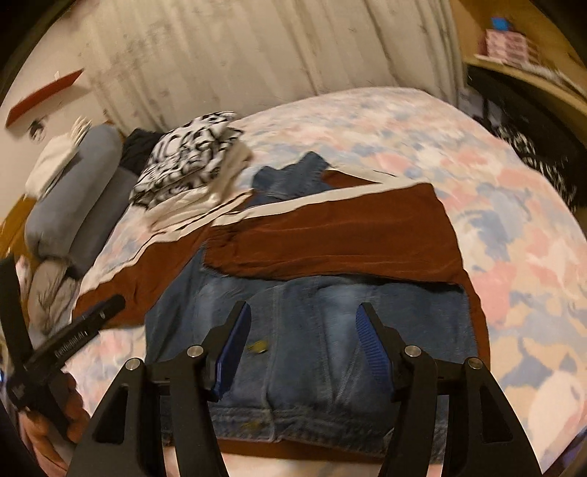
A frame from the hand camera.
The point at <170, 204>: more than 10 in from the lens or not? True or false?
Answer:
True
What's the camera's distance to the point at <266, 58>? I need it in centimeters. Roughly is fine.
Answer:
About 103 cm
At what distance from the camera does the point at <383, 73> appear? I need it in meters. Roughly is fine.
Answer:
About 1.09 m
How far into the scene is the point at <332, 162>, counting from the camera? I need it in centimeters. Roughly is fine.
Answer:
About 63 cm
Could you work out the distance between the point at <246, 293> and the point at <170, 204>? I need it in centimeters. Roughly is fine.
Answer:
About 34 cm
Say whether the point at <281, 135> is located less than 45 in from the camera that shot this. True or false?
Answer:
True
